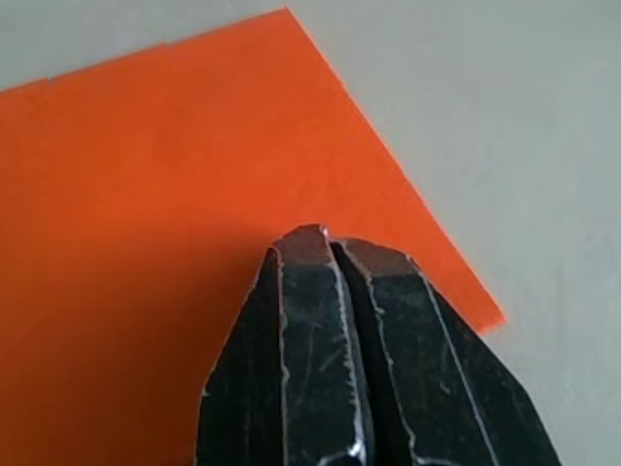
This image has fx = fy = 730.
The picture puts the surface at (132, 43) at a depth of 13.8 cm.
The scene depth at the surface at (67, 307) is 10.2 cm.
The camera sees the surface at (71, 12) at a depth of 14.4 cm.
The range from the camera to the surface at (43, 135) is 12.2 cm.
The camera is separated from the surface at (54, 365) by 9.7 cm.
